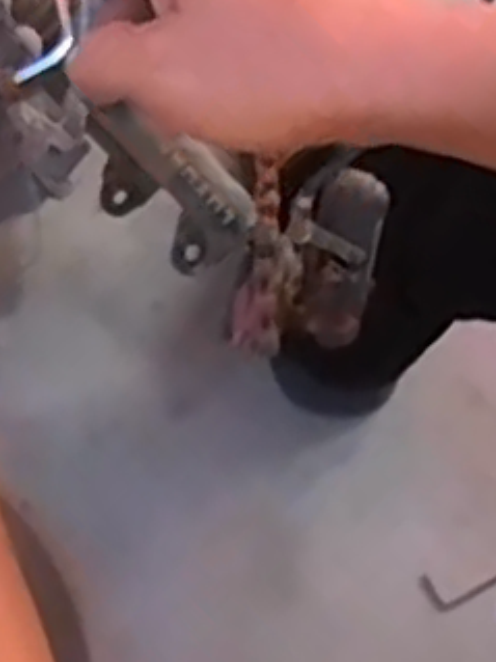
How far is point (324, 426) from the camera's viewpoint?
0.900 m

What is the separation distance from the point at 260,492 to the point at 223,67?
0.573m

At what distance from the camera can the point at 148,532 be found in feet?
2.827

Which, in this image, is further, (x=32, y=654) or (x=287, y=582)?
(x=287, y=582)

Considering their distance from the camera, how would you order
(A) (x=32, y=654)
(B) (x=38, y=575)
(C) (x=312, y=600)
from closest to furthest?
(A) (x=32, y=654) < (B) (x=38, y=575) < (C) (x=312, y=600)

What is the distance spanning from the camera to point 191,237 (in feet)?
2.474

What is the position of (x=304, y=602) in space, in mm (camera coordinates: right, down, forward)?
(40, 197, 867)

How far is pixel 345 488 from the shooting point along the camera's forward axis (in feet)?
2.932

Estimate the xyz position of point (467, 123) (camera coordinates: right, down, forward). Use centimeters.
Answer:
(6.3, -6.0, 34.3)

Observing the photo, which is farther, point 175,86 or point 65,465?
point 65,465

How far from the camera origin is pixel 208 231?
0.755 meters

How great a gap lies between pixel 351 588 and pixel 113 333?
0.257 meters

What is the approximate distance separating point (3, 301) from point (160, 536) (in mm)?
212

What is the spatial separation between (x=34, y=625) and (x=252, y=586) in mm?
534

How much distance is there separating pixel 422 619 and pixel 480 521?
0.087 meters

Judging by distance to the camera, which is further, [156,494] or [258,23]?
[156,494]

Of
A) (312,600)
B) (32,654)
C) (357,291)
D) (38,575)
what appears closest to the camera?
(32,654)

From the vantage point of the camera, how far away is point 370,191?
1.502 ft

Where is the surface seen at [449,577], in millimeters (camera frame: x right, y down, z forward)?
(146, 180, 881)

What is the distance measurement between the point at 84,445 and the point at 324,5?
57.5 cm

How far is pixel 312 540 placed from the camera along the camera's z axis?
88.1 centimetres

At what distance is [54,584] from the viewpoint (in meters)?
0.792

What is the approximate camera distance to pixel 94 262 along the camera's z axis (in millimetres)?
899
